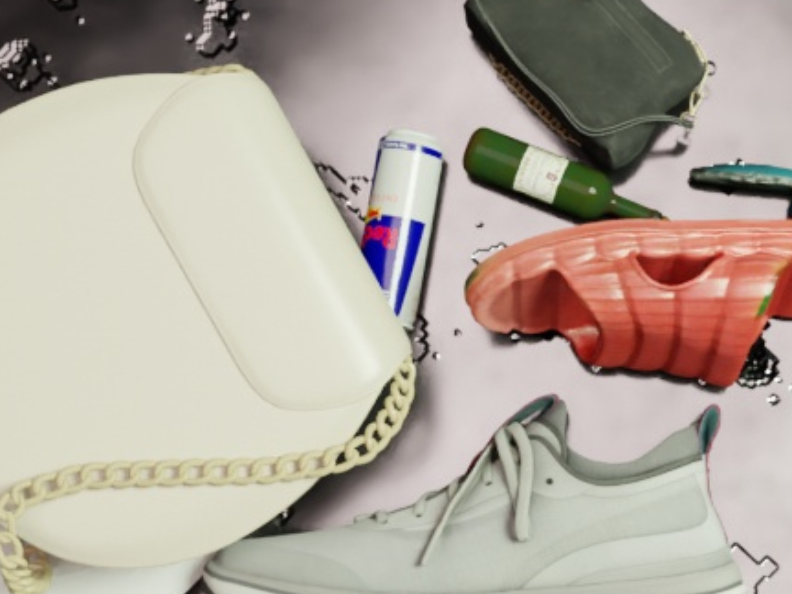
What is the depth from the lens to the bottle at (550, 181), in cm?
82.4
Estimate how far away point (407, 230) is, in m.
0.811
